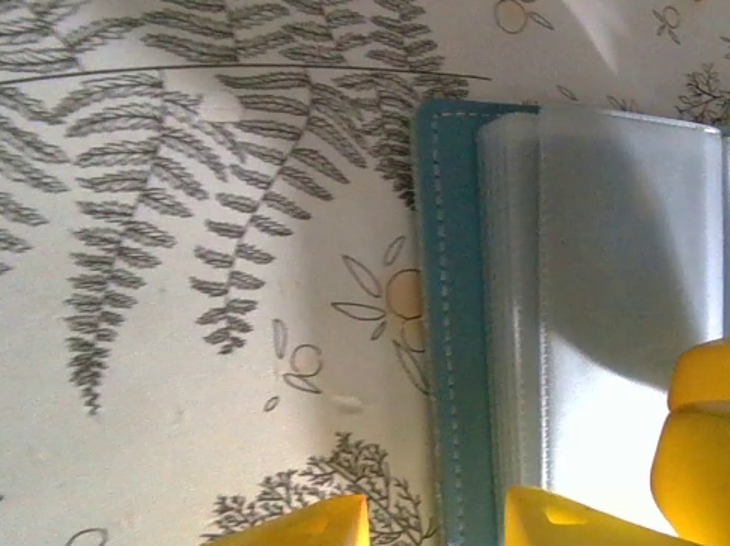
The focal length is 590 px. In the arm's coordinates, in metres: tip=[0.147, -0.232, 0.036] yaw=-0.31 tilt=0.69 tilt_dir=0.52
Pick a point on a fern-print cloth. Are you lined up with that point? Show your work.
Fern-print cloth: pixel (182, 327)
Going straight down, the gripper lands at: (379, 485)
Error right in the picture ≈ -0.036 m
Error up in the picture ≈ 0.030 m
Picture right, in the arm's axes = (cos(yaw), sin(yaw)) = (cos(-0.31), sin(-0.31)) = (0.952, -0.305)
Picture up, in the arm's axes = (-sin(yaw), cos(yaw)) = (0.305, 0.952)
Move = error right * picture right + error up * picture up = -0.036 * (0.952, -0.305) + 0.030 * (0.305, 0.952) = (-0.025, 0.040) m
New position = tip + move = (0.147, -0.232) + (-0.025, 0.040) = (0.122, -0.192) m
Length of the move = sqrt((-0.025)^2 + 0.040^2) = 0.047 m
Lined up (within 0.02 m)? 0.047 >= 0.02, so no
